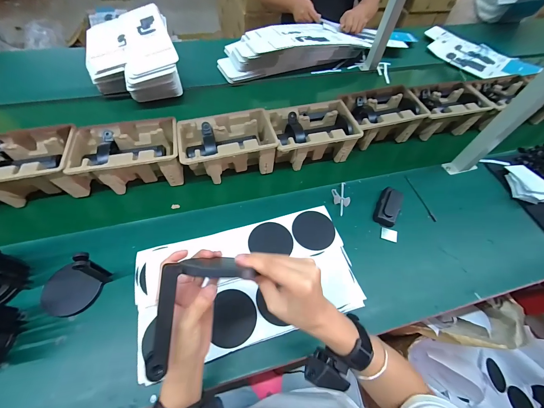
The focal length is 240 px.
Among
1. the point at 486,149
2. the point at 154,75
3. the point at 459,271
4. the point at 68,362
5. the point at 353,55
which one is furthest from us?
the point at 353,55

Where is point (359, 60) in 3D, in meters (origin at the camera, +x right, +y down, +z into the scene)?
(0.375, -0.615, 1.033)

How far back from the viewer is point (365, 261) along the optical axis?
20.97 inches

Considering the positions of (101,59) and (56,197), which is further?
(101,59)

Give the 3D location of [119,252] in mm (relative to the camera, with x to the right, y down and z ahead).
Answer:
(-321, 103, 507)

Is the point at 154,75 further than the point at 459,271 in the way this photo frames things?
Yes

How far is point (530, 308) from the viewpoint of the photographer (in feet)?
4.086

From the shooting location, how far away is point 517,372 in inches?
32.56

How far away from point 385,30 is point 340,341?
3.432 feet

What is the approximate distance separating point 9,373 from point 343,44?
4.127 feet

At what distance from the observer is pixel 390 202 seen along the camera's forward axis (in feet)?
1.935

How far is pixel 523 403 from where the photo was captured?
824 millimetres

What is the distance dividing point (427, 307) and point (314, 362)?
0.323m

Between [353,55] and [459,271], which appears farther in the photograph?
[353,55]

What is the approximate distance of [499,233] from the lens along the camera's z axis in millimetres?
620

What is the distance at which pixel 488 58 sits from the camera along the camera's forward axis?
1094 millimetres

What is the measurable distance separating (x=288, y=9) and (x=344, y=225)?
1.125 meters

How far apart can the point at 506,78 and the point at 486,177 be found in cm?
41.2

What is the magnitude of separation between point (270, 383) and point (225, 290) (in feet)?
1.097

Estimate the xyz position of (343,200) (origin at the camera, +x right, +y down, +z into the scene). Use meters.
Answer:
(0.178, -0.009, 0.598)

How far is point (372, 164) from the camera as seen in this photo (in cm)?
79.6

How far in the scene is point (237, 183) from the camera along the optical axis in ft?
2.149

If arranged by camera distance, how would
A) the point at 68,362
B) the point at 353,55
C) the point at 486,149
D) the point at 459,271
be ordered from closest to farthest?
the point at 68,362 < the point at 459,271 < the point at 486,149 < the point at 353,55
